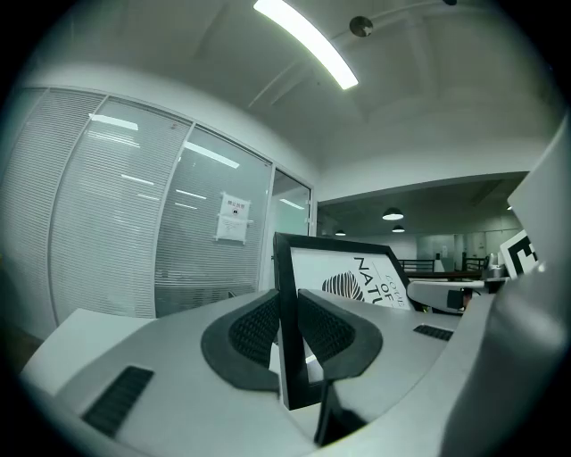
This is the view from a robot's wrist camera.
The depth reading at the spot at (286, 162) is 2.00 m.
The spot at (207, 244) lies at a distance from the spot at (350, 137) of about 2.89 m.
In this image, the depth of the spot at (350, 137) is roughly 2.17 m.
